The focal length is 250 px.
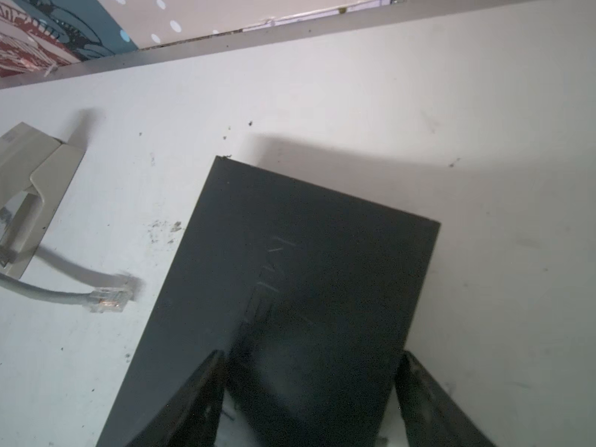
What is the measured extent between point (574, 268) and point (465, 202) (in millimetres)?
41

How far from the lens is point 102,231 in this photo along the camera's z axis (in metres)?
0.179

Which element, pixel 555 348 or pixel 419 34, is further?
pixel 419 34

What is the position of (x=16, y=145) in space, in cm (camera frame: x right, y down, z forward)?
(-18.5, -4.9, 17.6)

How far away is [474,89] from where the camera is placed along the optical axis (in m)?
0.110

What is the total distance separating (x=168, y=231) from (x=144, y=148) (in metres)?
0.065

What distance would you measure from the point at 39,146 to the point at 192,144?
113mm

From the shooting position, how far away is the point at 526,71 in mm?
104

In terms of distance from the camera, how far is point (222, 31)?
0.206m

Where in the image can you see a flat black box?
(304,251)

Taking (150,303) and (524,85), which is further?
(150,303)

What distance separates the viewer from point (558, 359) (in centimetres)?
8.3

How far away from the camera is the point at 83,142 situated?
8.21 inches

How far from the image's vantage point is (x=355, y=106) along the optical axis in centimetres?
13.0

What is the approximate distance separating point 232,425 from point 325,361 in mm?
40

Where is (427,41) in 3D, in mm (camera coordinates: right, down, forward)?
(67, -87, 123)

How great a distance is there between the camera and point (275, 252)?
97mm
